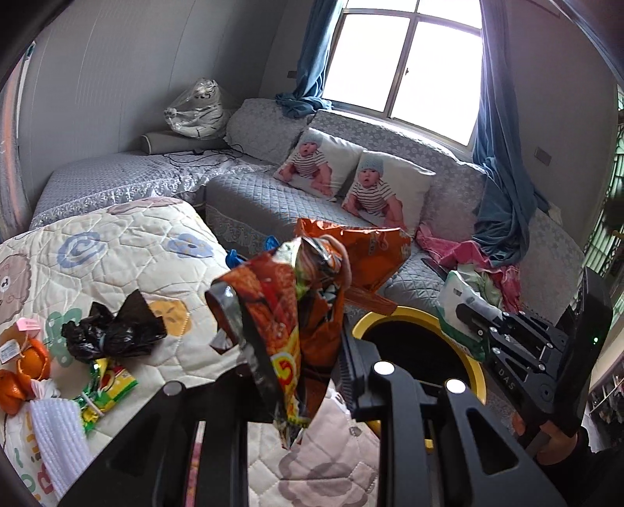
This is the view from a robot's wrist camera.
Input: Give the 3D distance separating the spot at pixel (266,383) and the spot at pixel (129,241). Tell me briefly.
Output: 16.0 inches
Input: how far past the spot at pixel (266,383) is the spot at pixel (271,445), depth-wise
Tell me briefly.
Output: The spot at pixel (271,445) is farther by 3.8 inches.
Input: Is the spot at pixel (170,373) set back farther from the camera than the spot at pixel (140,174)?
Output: Nope
